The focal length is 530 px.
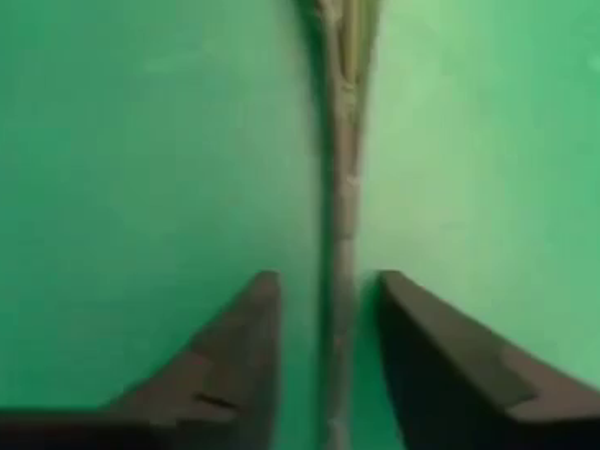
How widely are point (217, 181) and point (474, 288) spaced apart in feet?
0.173

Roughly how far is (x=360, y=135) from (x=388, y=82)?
0.042 feet

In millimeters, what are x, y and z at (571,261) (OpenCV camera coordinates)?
(53, 7, 105)

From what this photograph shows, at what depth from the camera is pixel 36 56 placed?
100 mm

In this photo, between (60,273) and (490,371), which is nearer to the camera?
(490,371)

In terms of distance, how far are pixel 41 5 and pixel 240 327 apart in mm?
76

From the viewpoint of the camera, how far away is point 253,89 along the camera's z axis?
103 mm

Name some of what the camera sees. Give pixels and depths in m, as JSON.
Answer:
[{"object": "stem", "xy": [341, 114], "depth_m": 0.099}]

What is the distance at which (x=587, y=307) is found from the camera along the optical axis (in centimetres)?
10.5

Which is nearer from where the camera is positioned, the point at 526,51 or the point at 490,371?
the point at 490,371

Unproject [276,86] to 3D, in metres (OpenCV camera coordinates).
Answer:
(-0.005, -0.027, 0.104)

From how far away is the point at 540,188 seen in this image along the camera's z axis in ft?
0.350

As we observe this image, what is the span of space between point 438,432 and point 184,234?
5.4 cm

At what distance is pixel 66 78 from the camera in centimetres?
10.0

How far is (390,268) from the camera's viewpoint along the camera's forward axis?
0.331 ft

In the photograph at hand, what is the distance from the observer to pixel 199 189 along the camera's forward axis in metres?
0.100

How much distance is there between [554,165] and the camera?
107mm
